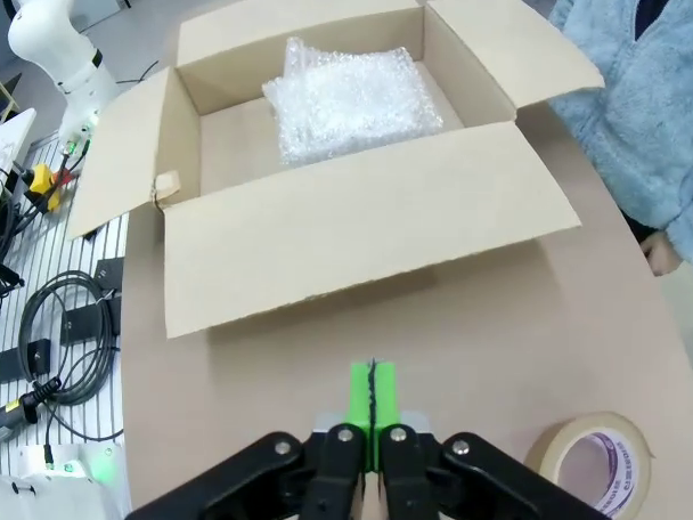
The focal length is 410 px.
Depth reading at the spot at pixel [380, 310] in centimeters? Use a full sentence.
The spot at pixel [380, 310] has a depth from the camera of 38.5 cm.

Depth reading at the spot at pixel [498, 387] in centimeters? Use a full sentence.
The spot at pixel [498, 387] has a depth from the camera of 33.7 cm.

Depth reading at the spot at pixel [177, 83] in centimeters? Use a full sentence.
The spot at pixel [177, 83] has a depth from the camera of 46.8 cm.

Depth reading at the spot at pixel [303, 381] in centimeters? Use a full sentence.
The spot at pixel [303, 381] has a depth from the camera of 36.0 cm.

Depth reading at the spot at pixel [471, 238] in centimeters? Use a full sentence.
The spot at pixel [471, 238] has a depth from the camera of 29.1 cm.

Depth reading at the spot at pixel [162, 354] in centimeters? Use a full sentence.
The spot at pixel [162, 354] has a depth from the camera of 38.6 cm.

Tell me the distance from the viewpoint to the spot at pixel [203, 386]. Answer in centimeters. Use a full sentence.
The spot at pixel [203, 386] is at a depth of 36.6 cm.

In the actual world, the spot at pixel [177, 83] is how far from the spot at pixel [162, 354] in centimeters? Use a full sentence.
The real-world distance between the spot at pixel [177, 83] and the spot at pixel [162, 354] is approximately 34.1 cm.

